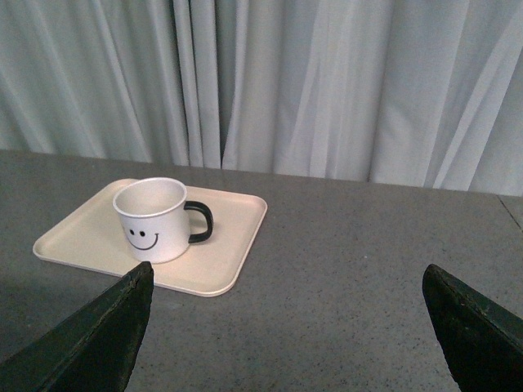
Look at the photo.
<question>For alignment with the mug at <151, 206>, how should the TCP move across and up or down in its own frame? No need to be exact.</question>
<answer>It's 167 mm left and 172 mm down.</answer>
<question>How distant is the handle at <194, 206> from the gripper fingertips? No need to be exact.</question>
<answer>345 mm, roughly.</answer>
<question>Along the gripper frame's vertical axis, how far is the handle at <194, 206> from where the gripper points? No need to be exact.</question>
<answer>Shift 153 mm down.</answer>
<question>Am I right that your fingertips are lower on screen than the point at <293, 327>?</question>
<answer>No.</answer>
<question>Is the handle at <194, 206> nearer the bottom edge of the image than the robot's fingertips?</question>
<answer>No.</answer>
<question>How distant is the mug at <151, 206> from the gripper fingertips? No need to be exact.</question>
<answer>402 mm, roughly.</answer>
